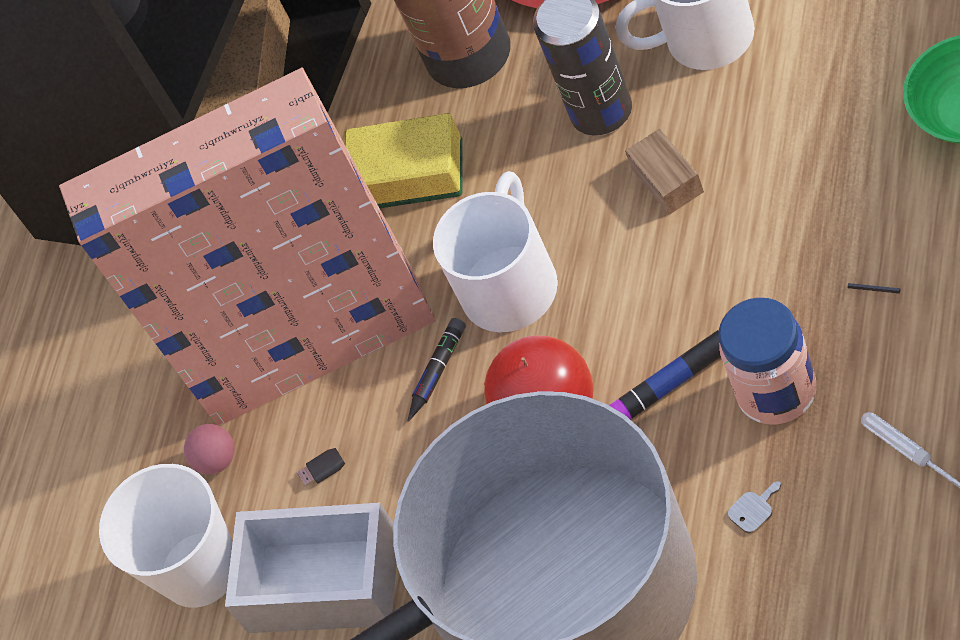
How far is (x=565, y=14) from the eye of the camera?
188.3 cm

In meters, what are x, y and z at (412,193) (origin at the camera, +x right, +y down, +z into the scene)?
(-0.055, -0.104, 1.983)

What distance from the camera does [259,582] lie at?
72.64 inches

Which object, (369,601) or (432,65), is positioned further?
(432,65)

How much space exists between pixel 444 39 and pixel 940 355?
0.490 metres

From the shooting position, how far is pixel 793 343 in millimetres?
1733

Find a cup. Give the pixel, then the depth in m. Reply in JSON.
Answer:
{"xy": [167, 533], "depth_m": 1.873}

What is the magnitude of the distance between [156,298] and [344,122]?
340 millimetres

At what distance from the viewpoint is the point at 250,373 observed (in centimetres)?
189.6

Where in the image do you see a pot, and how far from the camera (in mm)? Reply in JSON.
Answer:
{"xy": [541, 529], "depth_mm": 1808}

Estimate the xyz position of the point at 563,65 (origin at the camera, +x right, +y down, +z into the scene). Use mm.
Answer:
(66, -200, 1898)

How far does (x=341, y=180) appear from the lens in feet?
5.754

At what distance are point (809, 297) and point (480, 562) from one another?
0.325m

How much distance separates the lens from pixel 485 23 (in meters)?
1.996

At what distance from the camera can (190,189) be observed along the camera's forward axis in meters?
1.702

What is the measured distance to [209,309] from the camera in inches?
71.45

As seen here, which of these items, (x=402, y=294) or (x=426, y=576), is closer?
(x=426, y=576)

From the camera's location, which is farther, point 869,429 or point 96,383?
point 96,383

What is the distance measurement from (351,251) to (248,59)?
0.289 metres
